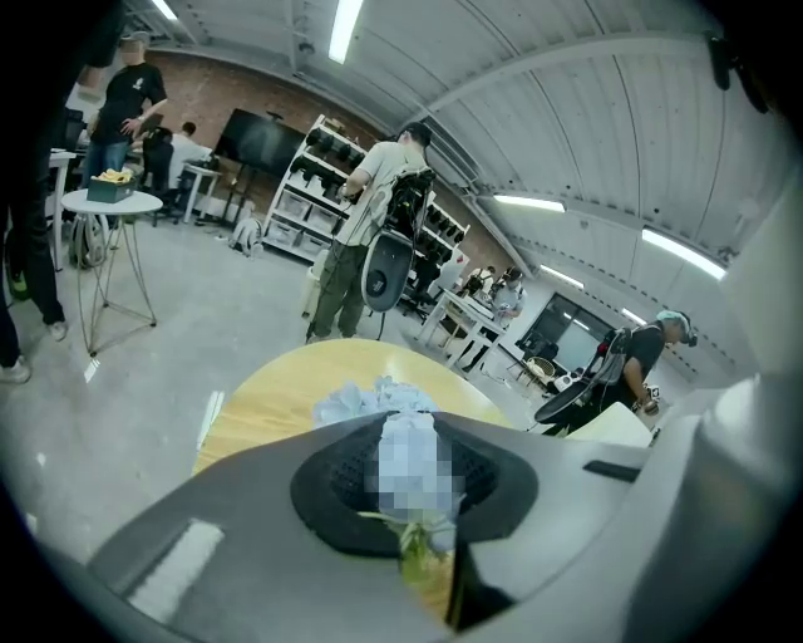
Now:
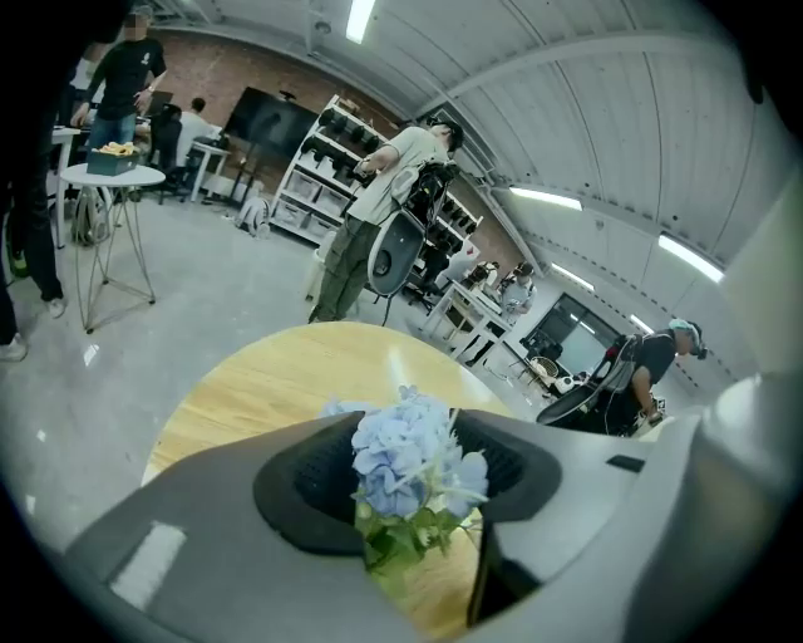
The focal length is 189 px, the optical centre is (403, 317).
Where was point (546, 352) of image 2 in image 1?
[543, 352]
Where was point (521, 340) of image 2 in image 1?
[517, 343]
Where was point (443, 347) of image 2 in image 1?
[439, 355]
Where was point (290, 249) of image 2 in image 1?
[284, 267]
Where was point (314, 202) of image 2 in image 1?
[305, 221]
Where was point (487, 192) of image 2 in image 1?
[472, 201]
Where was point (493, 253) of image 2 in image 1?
[482, 259]
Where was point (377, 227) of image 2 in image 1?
[364, 248]
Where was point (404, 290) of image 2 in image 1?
[399, 302]
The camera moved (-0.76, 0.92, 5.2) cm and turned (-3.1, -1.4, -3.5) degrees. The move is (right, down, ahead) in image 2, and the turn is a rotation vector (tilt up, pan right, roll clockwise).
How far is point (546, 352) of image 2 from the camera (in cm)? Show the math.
In image 1: (543, 352)
Lens distortion: too large to triangulate
Depth ≈ 412.9 cm
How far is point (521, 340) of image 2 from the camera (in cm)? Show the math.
In image 1: (517, 343)
Lens distortion: too large to triangulate
Depth ≈ 509.1 cm
